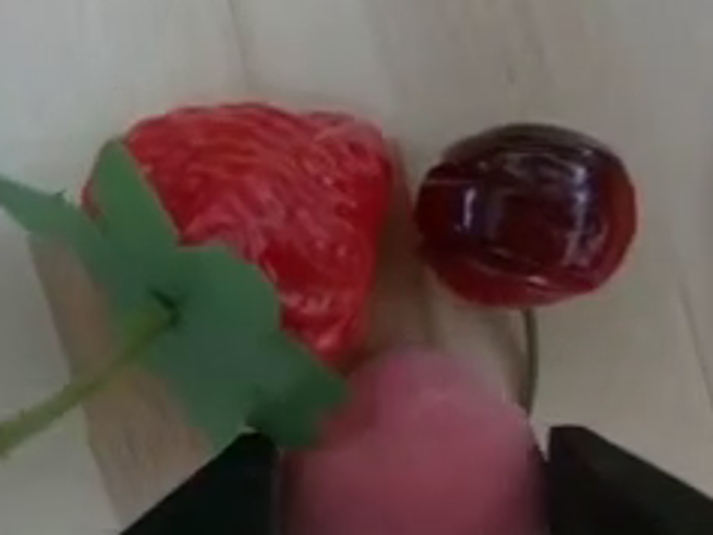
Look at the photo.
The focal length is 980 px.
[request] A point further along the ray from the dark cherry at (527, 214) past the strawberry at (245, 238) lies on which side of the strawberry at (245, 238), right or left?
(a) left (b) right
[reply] (a)
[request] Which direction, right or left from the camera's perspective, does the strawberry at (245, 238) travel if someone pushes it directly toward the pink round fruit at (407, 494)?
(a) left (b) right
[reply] (b)
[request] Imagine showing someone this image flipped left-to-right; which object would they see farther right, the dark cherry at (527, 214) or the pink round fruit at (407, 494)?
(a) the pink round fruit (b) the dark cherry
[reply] (a)
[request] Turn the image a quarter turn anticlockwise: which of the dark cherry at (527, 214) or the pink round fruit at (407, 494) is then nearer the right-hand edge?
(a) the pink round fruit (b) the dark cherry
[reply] (a)
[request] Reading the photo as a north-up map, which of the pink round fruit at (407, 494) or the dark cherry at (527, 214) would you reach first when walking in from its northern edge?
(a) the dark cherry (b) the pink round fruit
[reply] (a)
